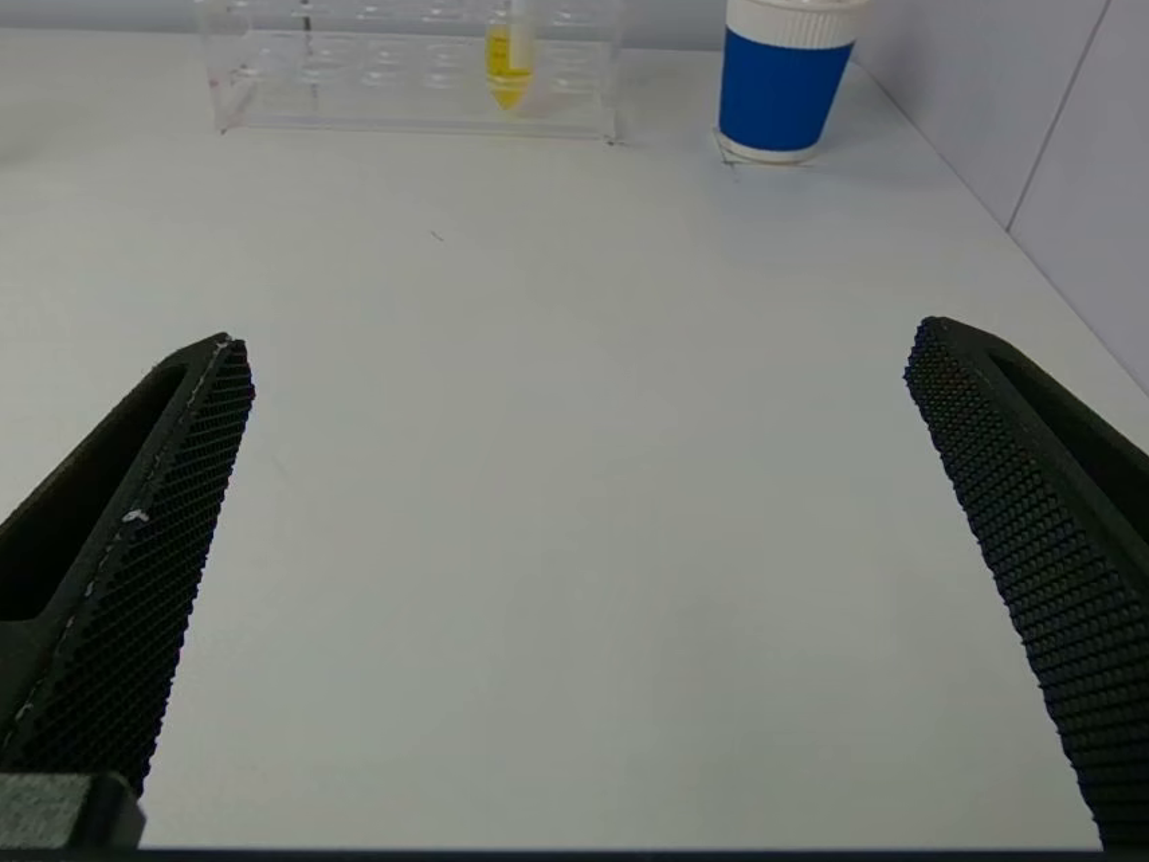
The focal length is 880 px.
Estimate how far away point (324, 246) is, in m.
0.42
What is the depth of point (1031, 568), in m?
0.10
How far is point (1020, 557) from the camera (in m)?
0.10
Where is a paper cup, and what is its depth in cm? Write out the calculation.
Pixel: (789, 38)
Edges: (769, 161), (799, 2)
Span in pixels = √((799 − 769)² + (161 − 2)²) = 162 px
Physical span ≈ 8.7 cm
Depth = focal length × physical span ÷ span in pixels = 880 × 8.7 ÷ 162 = 47.3 cm
